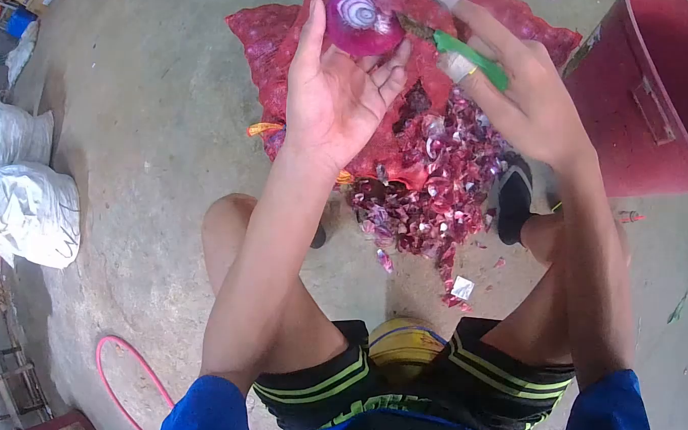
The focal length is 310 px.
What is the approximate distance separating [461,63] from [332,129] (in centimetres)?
12.0

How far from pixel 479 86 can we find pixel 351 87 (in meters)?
0.12

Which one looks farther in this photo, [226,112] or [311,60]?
[226,112]

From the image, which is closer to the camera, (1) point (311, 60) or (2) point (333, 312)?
(1) point (311, 60)

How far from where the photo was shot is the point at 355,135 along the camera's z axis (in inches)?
10.83

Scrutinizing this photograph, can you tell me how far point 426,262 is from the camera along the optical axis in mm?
784

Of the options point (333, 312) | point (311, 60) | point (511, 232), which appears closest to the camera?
point (311, 60)

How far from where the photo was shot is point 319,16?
21.0 cm

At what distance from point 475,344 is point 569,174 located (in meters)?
0.30

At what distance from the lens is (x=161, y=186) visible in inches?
37.02

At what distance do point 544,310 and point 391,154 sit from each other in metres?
0.49

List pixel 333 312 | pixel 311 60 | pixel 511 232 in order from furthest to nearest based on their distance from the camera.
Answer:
pixel 333 312 → pixel 511 232 → pixel 311 60

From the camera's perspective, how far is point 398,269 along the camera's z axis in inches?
31.73

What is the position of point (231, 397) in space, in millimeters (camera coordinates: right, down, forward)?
(-113, 182, 262)

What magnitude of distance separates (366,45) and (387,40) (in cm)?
1.7

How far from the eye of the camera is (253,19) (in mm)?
744

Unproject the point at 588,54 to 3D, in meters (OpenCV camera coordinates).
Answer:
(0.483, -0.322, 0.415)

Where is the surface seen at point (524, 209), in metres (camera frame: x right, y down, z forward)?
(0.451, -0.018, 0.692)

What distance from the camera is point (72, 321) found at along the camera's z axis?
3.413 ft

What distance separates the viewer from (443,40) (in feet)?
0.69

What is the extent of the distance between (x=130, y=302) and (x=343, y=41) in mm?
1205

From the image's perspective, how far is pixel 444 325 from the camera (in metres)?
0.78
